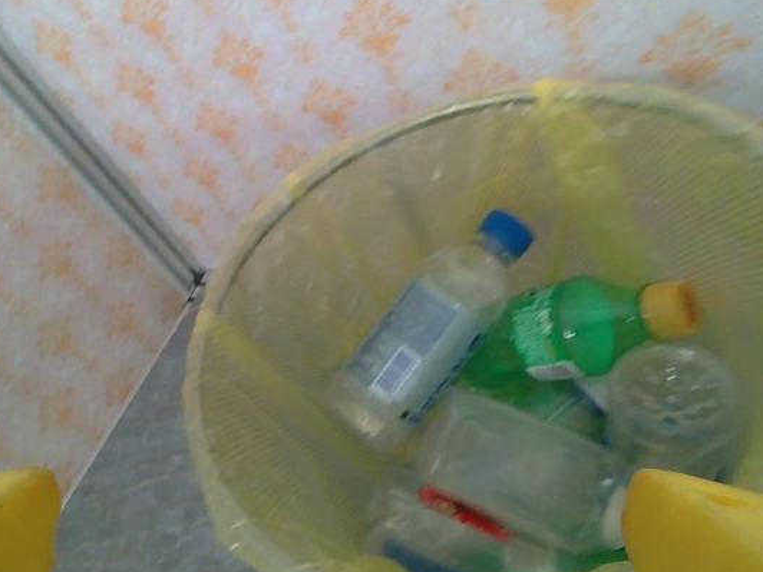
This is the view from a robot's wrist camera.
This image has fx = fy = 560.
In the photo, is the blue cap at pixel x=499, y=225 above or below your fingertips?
In the photo, the blue cap at pixel x=499, y=225 is above the fingertips.
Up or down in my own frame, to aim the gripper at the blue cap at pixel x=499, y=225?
To aim directly at the blue cap at pixel x=499, y=225, the end effector must shift, in its own frame, down.
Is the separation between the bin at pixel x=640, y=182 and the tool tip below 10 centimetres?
No
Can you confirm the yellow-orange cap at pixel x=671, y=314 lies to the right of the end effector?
Yes
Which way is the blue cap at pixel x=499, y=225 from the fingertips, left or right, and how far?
Best guess: 9.6 centimetres right.
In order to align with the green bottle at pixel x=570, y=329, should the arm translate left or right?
I'm going with right.
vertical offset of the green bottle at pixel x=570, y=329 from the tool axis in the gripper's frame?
The up/down offset of the green bottle at pixel x=570, y=329 from the tool axis, in the gripper frame, is 9.2 centimetres down.
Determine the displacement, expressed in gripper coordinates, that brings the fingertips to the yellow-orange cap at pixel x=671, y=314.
You'd move 17.1 centimetres right, 6.8 centimetres down and 18.5 centimetres forward.
